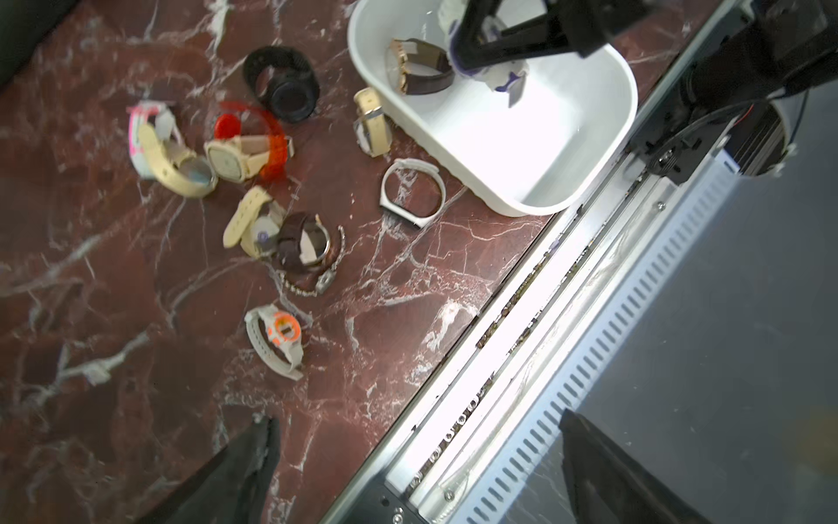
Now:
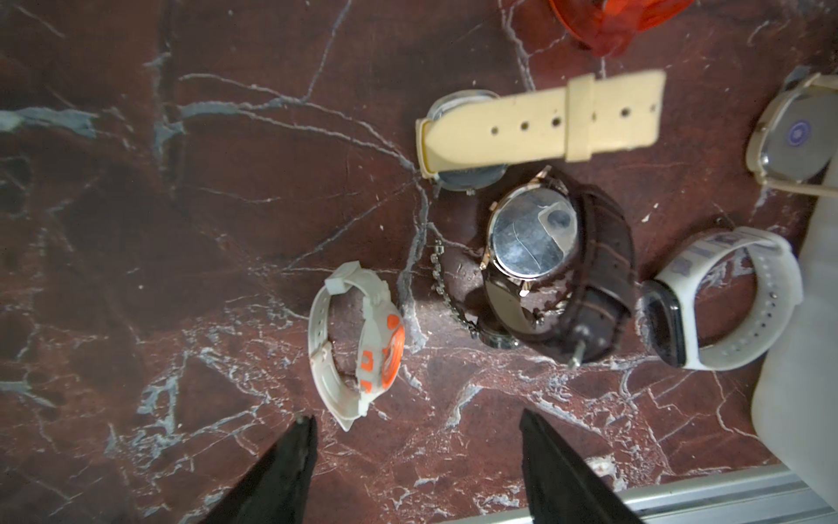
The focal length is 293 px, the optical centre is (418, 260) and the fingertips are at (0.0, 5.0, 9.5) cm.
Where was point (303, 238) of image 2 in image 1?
[235, 315]
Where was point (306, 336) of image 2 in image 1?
[259, 354]
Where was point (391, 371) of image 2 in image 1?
[295, 335]
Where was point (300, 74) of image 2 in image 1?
[201, 260]
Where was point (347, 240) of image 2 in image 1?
[251, 303]
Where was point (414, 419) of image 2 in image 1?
[337, 358]
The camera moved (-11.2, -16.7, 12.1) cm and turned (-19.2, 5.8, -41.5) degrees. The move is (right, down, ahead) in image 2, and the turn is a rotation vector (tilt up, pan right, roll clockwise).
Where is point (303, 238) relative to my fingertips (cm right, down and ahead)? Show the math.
In image 1: (235, 315)
Lens distortion: small
With the camera's turn undone = (235, 315) rotated by (19.2, -5.8, 41.5) degrees = (226, 57)
Parallax in y = 57 - 238 = -181 px
Pixels from centre = 57 - 260 = -203 px
Depth = (focal length × move down - pixels from centre × move ahead) / parallax = (293 × (-16.7) - (-203) × 12.1) / (-181) = (-4893.1 - (-2456.3)) / (-181) = -2436.8 / (-181) = 13.5 cm
Right of the camera = (x - centre x) × depth / focal length = (303 - 418) × 13.5 / 293 = -5.3 cm
Down from the camera = (y - centre y) × depth / focal length = (238 - 260) × 13.5 / 293 = -1.0 cm
From the fingertips = (right, down, depth) - fingertips = (-5.3, -1.0, 13.5) - (0.0, 5.0, 9.5) = (-5.3, -6.0, 4.0) cm
If I closed now, would that point be between the fingertips? no
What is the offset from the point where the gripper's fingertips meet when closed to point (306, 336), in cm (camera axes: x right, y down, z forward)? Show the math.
In image 1: (259, 354)
Lens distortion: small
With the camera's turn undone = (259, 354) rotated by (19.2, -5.8, 41.5) degrees = (228, 115)
Parallax in y = 115 - 336 = -221 px
Pixels from centre = 115 - 260 = -145 px
Depth = (focal length × move down - pixels from centre × move ahead) / parallax = (293 × (-16.7) - (-145) × 12.1) / (-221) = (-4893.1 - (-1754.5)) / (-221) = -3138.6 / (-221) = 14.2 cm
Right of the camera ≈ -5.4 cm
Down from the camera ≈ 3.4 cm
From the fingertips = (right, down, depth) - fingertips = (-5.4, 3.4, 14.2) - (0.0, 5.0, 9.5) = (-5.4, -1.6, 4.7) cm
If I closed now, would that point be between the fingertips? no
